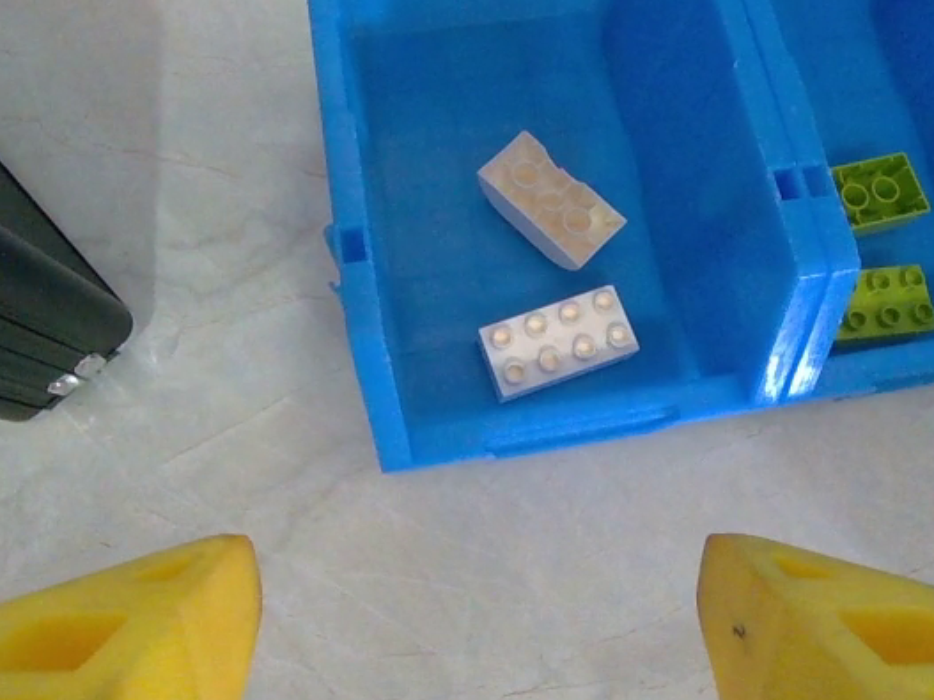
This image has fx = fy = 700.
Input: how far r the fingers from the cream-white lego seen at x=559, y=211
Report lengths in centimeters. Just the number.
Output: 23.7
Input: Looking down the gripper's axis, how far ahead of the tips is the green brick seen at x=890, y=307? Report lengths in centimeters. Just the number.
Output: 21.0
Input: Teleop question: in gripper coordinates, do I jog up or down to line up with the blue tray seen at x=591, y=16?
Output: up
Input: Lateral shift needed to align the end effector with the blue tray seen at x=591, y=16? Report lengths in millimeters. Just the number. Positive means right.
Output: 64
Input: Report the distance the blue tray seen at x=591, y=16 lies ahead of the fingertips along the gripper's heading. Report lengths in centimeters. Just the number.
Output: 33.3
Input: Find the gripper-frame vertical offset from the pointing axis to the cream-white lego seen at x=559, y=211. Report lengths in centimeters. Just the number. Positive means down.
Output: 2.5
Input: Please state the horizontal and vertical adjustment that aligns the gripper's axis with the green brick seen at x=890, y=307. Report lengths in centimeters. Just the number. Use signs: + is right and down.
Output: [18.7, 6.2]
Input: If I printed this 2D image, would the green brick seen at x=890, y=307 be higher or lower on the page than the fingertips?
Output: higher
